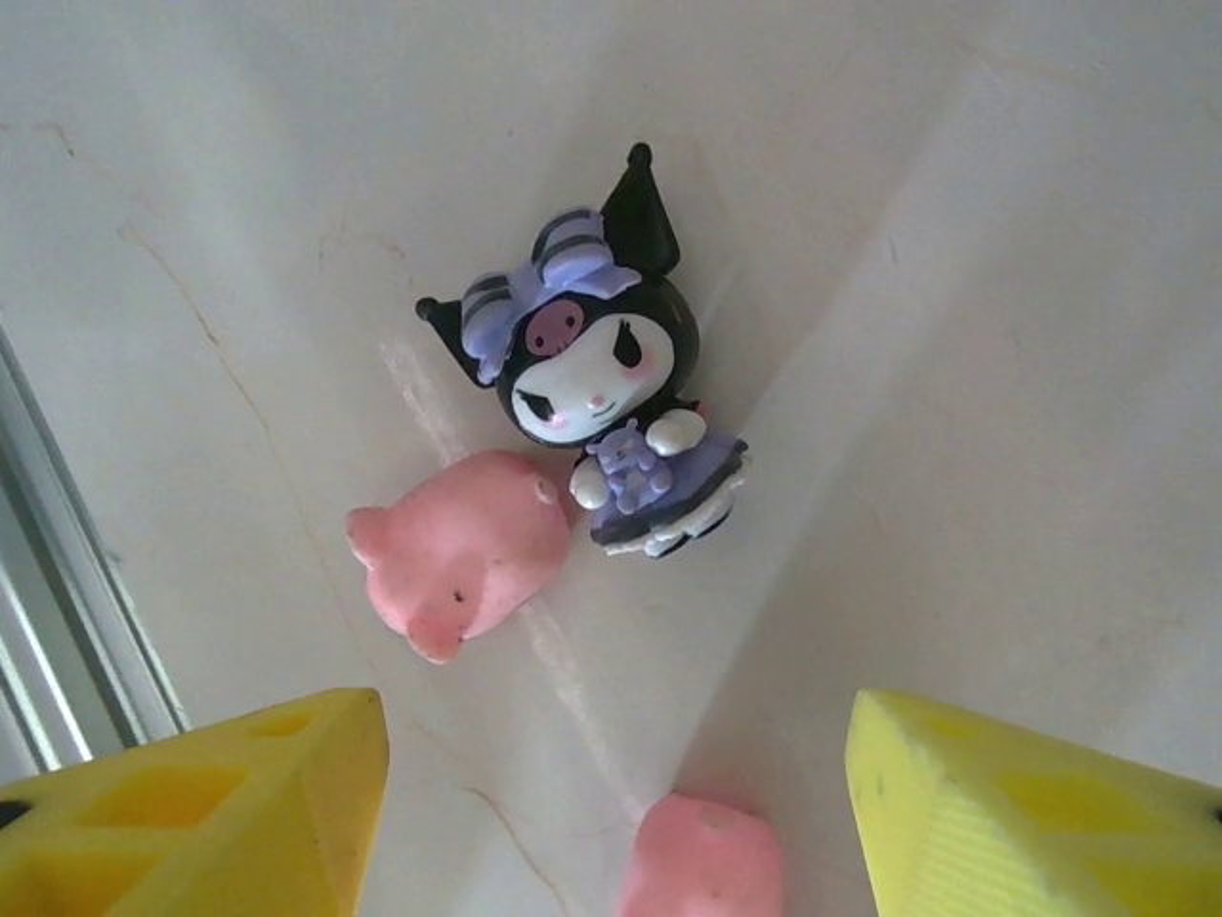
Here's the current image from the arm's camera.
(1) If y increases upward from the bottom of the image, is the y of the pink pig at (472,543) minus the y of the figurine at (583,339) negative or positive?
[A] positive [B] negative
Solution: B
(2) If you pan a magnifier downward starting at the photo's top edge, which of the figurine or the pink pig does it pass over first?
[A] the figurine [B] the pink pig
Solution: A
